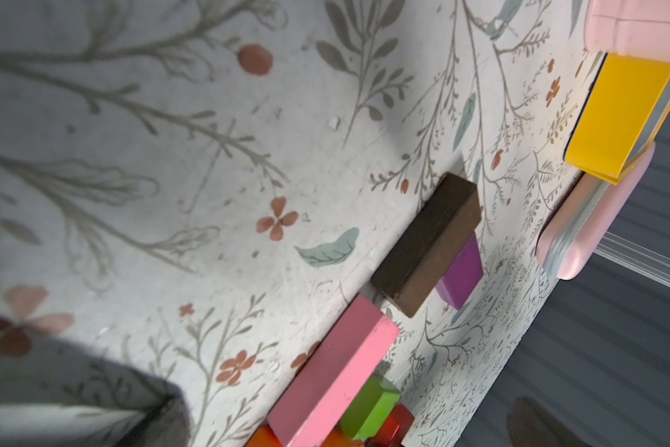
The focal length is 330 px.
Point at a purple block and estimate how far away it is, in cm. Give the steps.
Location: (463, 275)
Edges: (445, 301), (479, 252)
Size in the image = √((479 - 445)² + (301 - 252)²) = 60 px
True size ≈ 3.3 cm
Distance from the camera = focal length · true size / size in the image = 330 · 3.3 / 60 = 18.1 cm
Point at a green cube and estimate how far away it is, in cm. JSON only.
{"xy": [366, 415], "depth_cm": 17.0}
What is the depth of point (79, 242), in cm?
6.2
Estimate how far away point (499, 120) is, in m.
0.164
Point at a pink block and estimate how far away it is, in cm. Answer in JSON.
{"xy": [304, 415], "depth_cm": 12.6}
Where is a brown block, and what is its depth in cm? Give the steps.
Location: (434, 239)
Edges: (390, 299), (474, 183)
Size in the image = √((474 - 390)² + (299 - 183)²) = 143 px
True size ≈ 6.0 cm
Distance from the camera = focal length · true size / size in the image = 330 · 6.0 / 143 = 13.8 cm
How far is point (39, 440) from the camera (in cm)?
7.2
